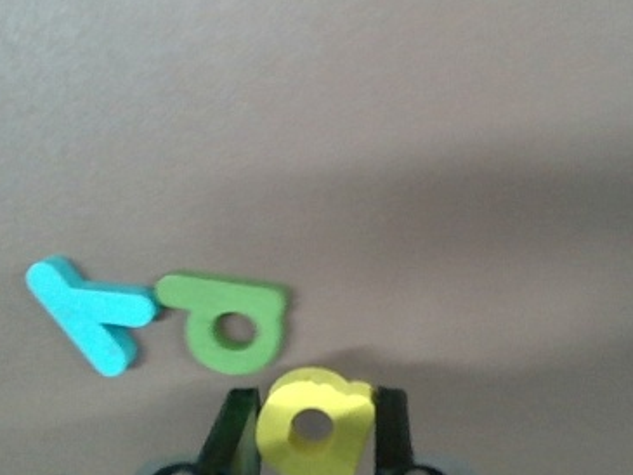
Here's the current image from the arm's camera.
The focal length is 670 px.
- What's the camera's distance to the point at (342, 101) in centimetres? Just the number.
= 17.0
- Can you tell me which is farther away, the point at (345, 4) or the point at (28, 456)?
= point at (28, 456)
- Estimate depth: the point at (456, 37). Give it in centimetres. Just the number.
= 16.6
- Give me the depth of the point at (215, 94). Give it in centimetres. Just the number.
= 17.2
- Camera-to-point at (151, 325) range in centimetres? Just the number.
= 18.5
